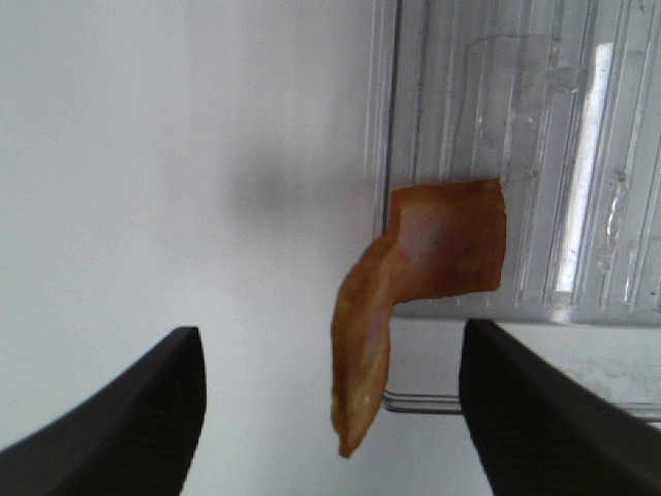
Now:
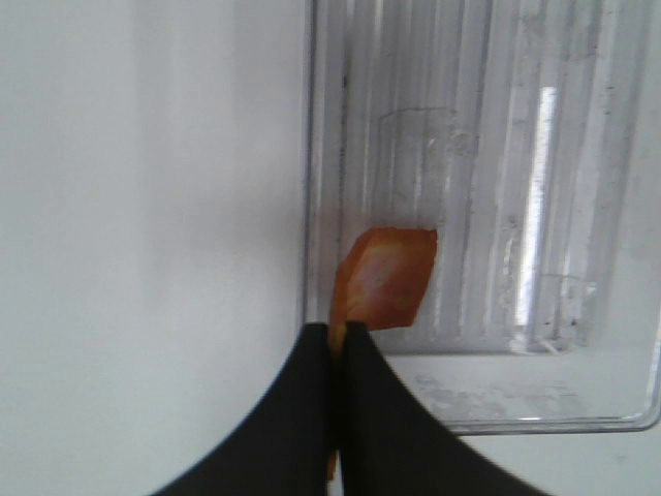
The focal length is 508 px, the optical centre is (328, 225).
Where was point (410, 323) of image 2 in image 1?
[494, 288]
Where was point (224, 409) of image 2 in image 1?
[282, 371]
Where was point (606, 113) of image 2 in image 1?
out of view
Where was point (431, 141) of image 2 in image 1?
[527, 74]
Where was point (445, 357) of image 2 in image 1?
[529, 326]
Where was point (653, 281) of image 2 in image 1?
out of view
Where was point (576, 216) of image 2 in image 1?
out of view
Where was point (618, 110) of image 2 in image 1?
out of view
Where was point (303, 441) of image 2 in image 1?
on the gripper
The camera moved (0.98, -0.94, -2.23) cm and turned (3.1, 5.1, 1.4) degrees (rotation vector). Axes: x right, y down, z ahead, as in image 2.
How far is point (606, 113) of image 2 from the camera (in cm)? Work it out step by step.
Same point in image 1: out of view, so can't triangulate
Depth by eye ≈ 21.2 cm
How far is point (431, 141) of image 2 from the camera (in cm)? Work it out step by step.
Same point in image 1: (527, 74)
Lens distortion: small
Without the rotation = (527, 74) rotated by (-3.1, -5.1, -1.4) degrees = (471, 103)
Shift in x = 471 − 431 = 40 px
Pixels from centre = 471 − 328 = 143 px
Depth = (focal length × move right − pixels from centre × move ahead) ÷ shift = (508 × 0.98 − 143 × (-2.23)) ÷ 40 = (497.84 − (-318.89)) ÷ 40 = 816.73 ÷ 40 = 20.4 cm
